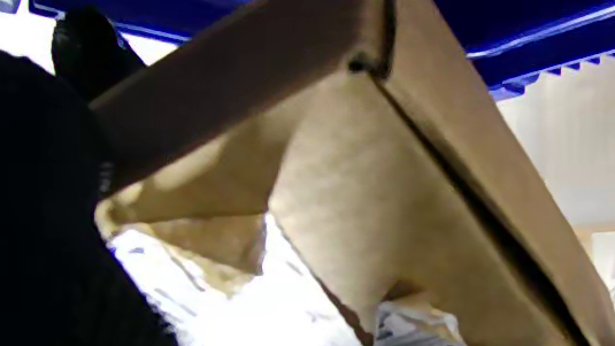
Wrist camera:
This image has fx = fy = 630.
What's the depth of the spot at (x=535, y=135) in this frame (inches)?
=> About 27.3 in from the camera.
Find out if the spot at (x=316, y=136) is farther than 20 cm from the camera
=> no
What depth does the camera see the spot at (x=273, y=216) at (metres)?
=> Its depth is about 0.101 m.
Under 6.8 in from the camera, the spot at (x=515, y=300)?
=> yes
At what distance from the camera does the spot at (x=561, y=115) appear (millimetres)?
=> Approximately 679 mm.
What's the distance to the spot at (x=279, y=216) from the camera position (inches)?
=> Close to 4.0 in.
